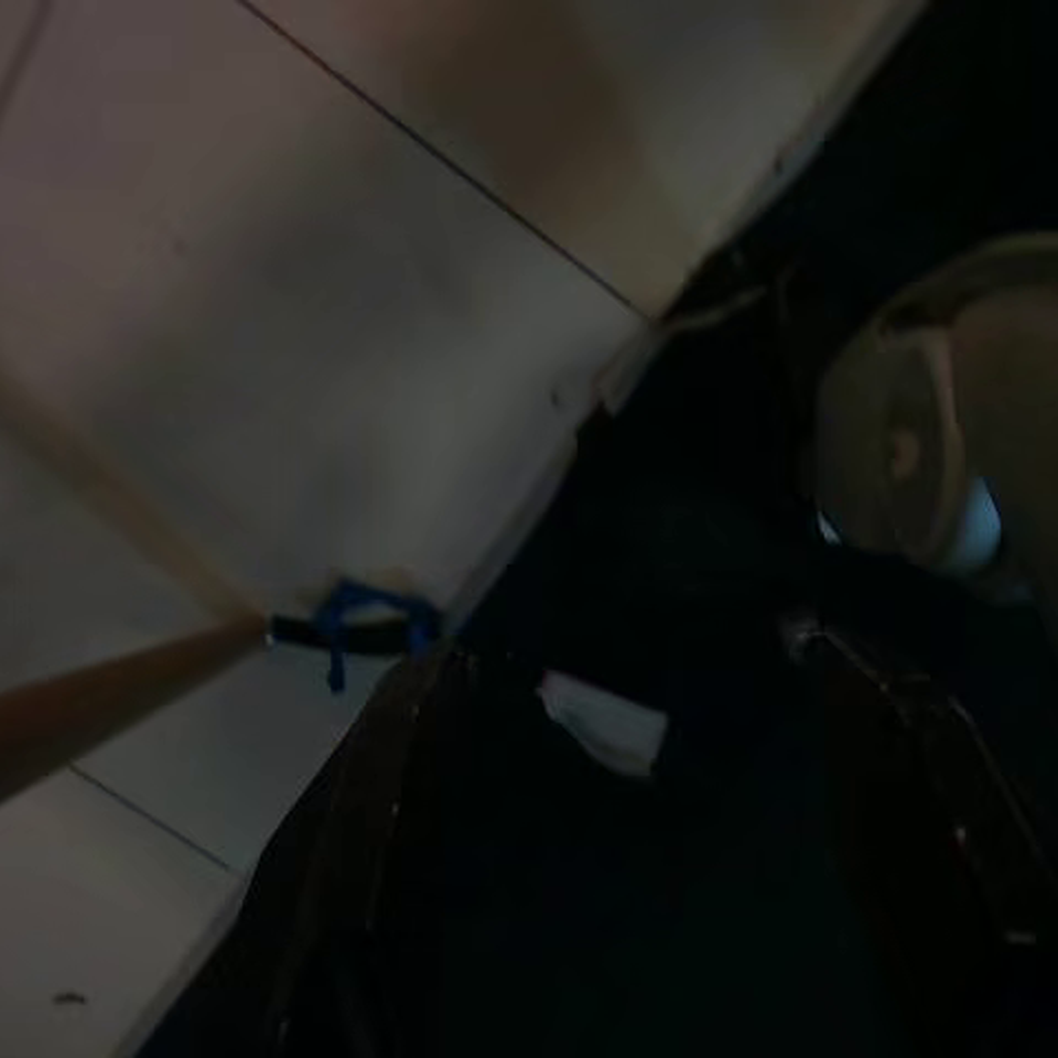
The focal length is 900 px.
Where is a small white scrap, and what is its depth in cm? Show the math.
Location: (618, 732)
Edges: (545, 706), (658, 750)
Size in pixels = sqrt((658 - 545)**2 + (750 - 706)**2) = 121 px
Real size ~ 7.6 cm
Distance = focal length * real size / size in pixels = 900 * 7.6 / 121 = 56.5 cm
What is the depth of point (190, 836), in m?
0.598
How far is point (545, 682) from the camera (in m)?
0.559
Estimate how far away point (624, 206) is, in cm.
51.0
